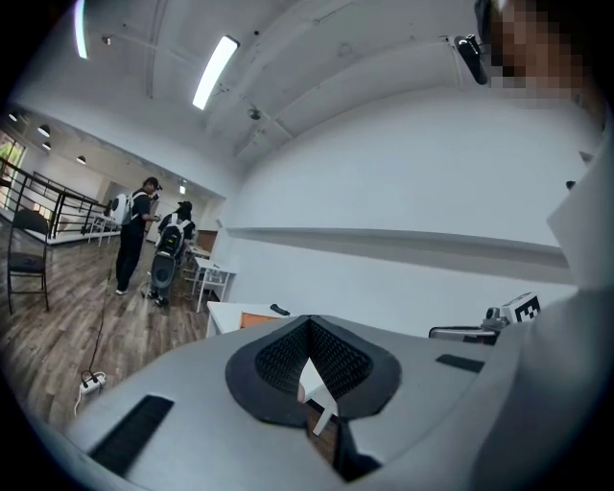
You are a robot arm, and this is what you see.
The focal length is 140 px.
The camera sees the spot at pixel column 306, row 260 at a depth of 135cm.
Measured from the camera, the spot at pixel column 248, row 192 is 247cm away.
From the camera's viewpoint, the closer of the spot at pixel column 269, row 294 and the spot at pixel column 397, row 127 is the spot at pixel column 397, row 127.
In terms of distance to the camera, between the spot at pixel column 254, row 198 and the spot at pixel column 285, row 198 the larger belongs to the spot at pixel column 254, row 198.
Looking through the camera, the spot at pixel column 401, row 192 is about 80cm away.
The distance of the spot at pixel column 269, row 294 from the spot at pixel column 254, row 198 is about 154cm.
